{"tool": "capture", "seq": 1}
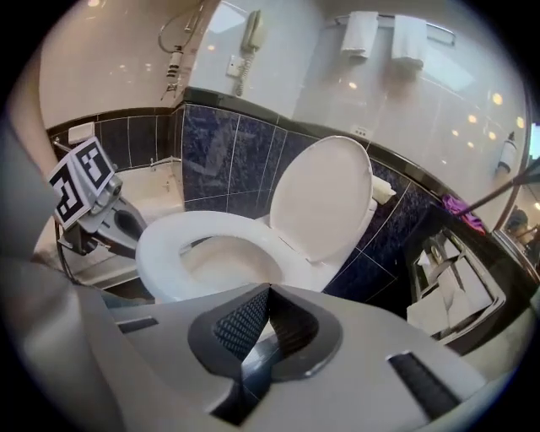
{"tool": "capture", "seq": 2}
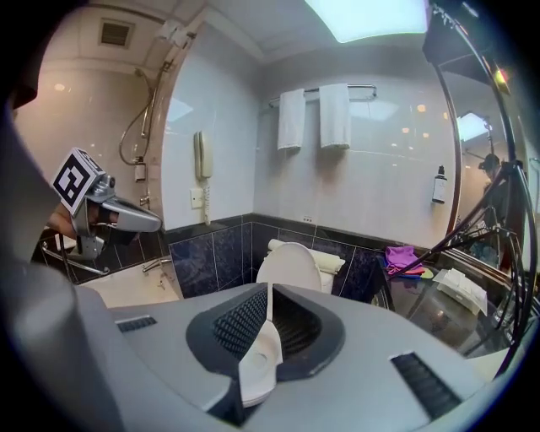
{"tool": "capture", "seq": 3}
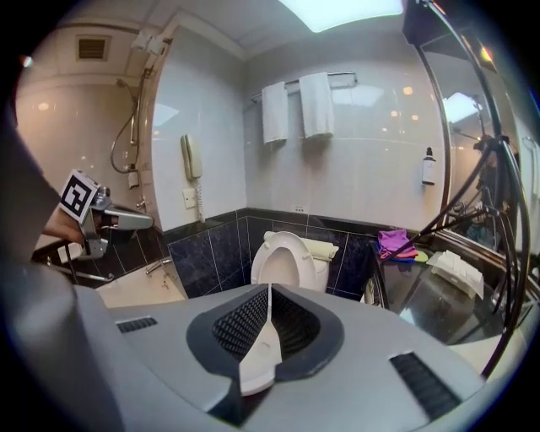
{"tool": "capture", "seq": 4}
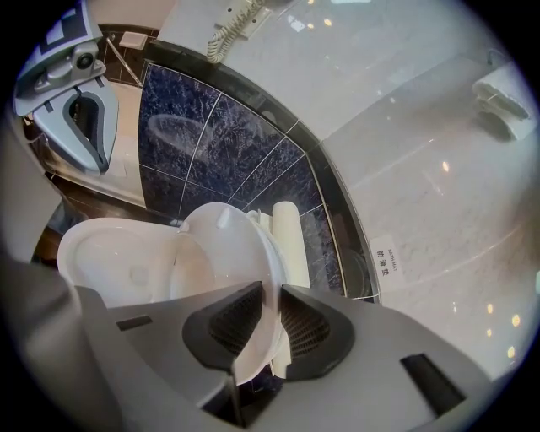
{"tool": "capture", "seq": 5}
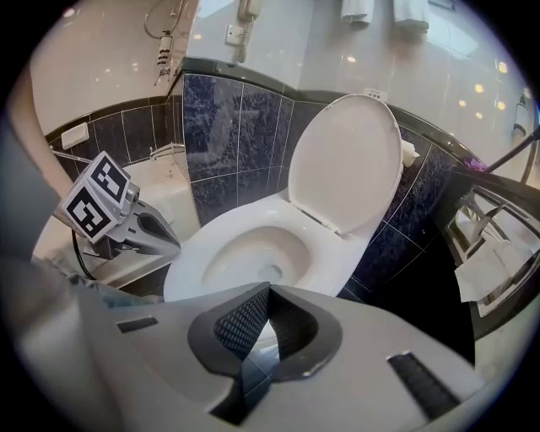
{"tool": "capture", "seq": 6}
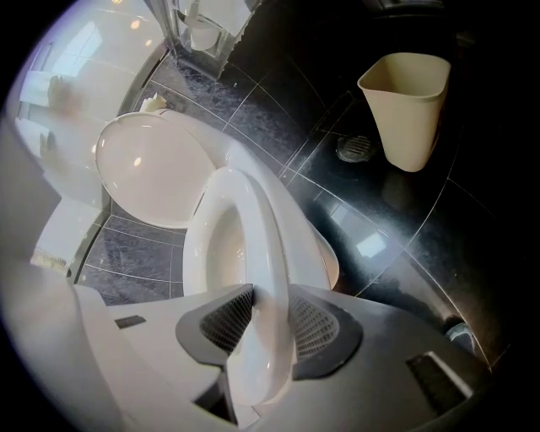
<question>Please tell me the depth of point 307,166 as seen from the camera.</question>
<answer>63.0 cm</answer>
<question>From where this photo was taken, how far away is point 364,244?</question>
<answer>37.2 cm</answer>
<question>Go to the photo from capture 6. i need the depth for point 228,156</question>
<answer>35.9 cm</answer>
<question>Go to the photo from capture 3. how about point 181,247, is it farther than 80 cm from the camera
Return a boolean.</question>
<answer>False</answer>
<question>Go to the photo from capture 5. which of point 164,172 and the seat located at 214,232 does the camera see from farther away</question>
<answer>Point 164,172</answer>
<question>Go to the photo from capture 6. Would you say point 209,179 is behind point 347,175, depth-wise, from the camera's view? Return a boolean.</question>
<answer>False</answer>
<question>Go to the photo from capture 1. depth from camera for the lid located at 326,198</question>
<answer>41.8 cm</answer>
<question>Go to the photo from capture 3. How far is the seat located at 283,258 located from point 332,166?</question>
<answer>52.2 cm</answer>
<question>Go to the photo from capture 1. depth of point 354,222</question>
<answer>35.5 cm</answer>
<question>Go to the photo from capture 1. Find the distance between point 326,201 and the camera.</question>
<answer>41.6 cm</answer>
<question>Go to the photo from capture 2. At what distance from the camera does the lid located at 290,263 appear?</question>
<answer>58.5 cm</answer>
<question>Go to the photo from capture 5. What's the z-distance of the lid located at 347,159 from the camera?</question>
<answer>34.2 cm</answer>
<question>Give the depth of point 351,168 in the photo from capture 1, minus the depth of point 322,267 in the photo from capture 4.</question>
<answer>7.4 cm</answer>
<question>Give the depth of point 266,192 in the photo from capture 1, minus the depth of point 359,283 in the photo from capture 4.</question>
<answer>69.1 cm</answer>
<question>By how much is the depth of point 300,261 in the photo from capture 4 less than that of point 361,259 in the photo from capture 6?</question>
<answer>7.7 cm</answer>
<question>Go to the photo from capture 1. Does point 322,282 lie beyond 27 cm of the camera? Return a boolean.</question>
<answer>True</answer>
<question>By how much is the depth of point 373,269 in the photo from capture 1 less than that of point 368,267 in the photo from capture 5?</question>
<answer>8.1 cm</answer>
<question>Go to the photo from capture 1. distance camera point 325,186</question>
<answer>41.7 cm</answer>
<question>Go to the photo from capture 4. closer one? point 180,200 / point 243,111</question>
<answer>Point 243,111</answer>
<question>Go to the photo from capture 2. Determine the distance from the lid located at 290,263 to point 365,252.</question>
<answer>39.6 cm</answer>
